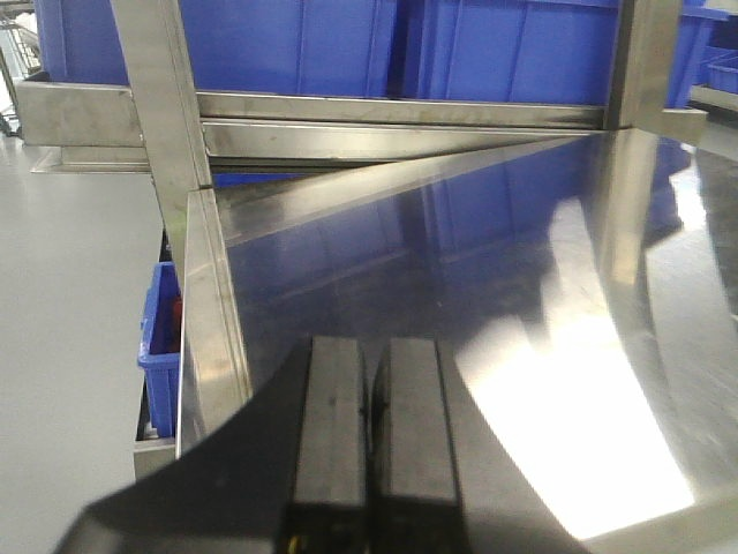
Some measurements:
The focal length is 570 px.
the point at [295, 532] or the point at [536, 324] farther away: the point at [536, 324]
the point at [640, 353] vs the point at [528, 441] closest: the point at [528, 441]
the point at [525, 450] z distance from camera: 28 cm
